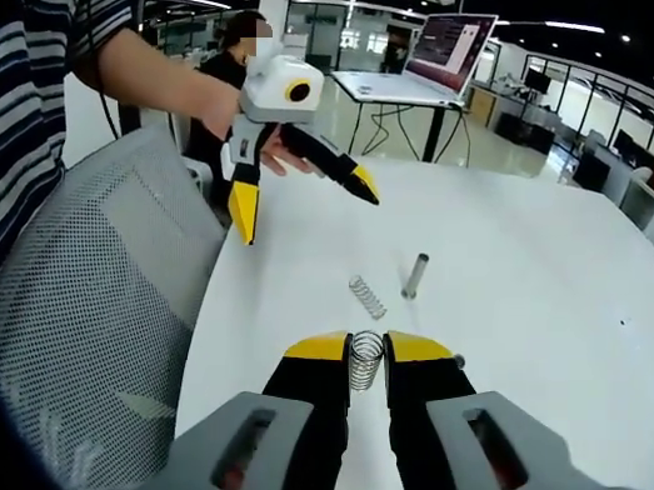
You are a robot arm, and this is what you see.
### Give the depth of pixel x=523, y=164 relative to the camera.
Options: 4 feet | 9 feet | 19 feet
9 feet

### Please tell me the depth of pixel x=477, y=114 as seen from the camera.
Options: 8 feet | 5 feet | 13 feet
13 feet

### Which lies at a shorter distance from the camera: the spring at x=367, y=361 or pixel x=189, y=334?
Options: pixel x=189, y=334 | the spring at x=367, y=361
the spring at x=367, y=361

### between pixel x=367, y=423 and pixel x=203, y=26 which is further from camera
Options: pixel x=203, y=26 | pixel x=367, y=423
pixel x=203, y=26

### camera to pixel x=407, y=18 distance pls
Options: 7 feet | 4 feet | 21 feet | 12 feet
12 feet

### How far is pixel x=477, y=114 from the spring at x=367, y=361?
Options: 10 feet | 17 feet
17 feet

